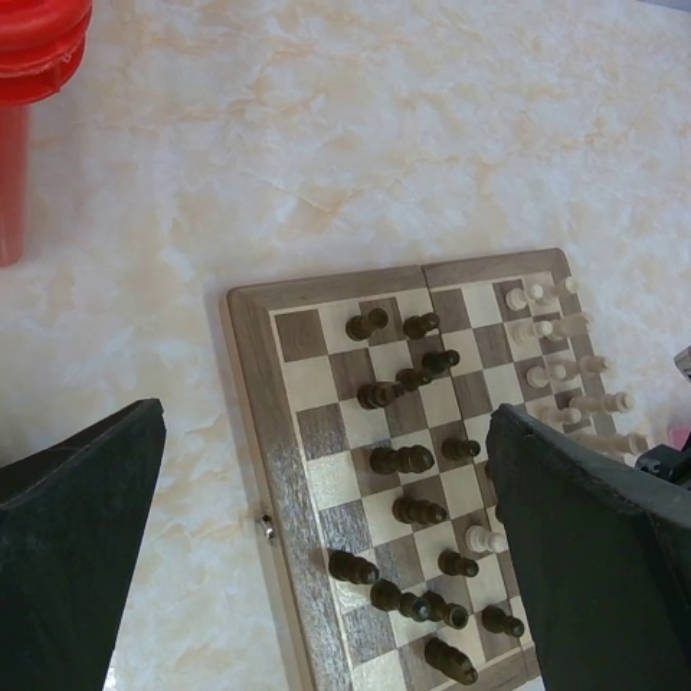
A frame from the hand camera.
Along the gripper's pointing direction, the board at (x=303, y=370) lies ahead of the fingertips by 13 cm.
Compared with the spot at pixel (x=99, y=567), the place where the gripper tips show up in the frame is higher.
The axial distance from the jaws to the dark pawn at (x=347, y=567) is 3 cm.
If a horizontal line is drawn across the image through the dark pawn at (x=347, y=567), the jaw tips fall above it.
